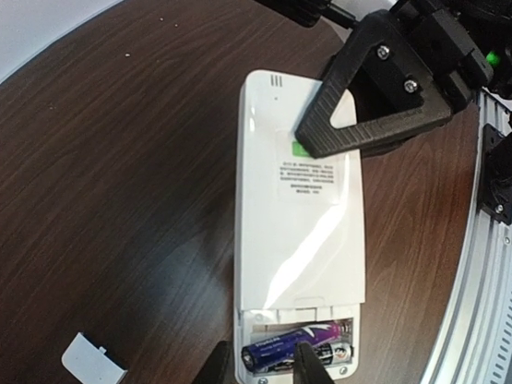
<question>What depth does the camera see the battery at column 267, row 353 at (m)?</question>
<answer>0.11 m</answer>
